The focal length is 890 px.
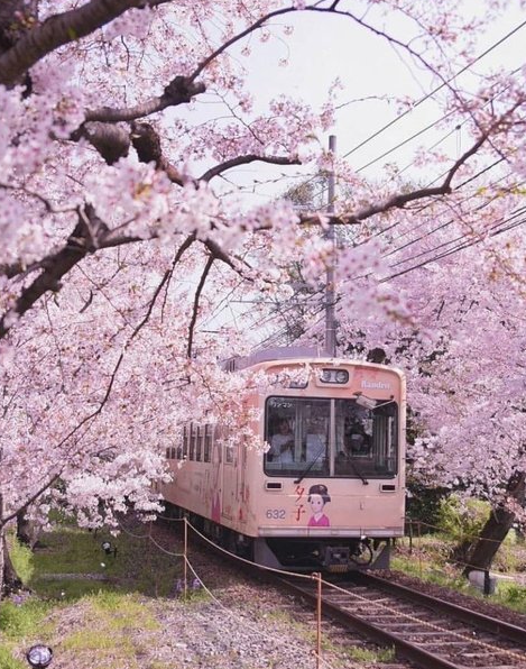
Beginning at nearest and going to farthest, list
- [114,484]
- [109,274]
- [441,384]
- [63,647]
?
[63,647]
[109,274]
[114,484]
[441,384]

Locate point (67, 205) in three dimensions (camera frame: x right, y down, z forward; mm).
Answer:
(-716, -472, 3285)

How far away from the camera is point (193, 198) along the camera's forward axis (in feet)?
10.3

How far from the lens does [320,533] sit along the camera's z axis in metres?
11.1

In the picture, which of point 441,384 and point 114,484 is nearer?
point 114,484

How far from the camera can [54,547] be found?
53.2ft

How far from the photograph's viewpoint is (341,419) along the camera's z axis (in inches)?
444

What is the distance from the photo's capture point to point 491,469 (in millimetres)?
14111

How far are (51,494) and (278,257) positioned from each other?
8668mm

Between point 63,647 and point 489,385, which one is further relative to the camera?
point 489,385

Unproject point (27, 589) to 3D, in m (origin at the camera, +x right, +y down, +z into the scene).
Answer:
(-2.82, 3.05, 10.71)

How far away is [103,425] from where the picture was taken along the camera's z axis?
824 centimetres

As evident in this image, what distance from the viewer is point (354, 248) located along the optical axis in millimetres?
3132

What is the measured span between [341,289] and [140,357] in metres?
4.58

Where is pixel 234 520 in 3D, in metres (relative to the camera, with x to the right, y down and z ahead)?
(-0.37, 2.47, 11.89)

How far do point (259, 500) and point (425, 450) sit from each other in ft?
16.5

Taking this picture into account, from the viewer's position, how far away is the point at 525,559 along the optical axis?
1726cm

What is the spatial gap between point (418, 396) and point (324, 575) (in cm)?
461

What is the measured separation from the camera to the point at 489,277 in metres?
4.23

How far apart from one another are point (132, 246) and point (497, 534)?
26.7 feet

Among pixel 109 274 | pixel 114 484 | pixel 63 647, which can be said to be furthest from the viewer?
pixel 114 484

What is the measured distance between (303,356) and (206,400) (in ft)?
8.57

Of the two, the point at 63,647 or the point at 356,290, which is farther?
the point at 63,647
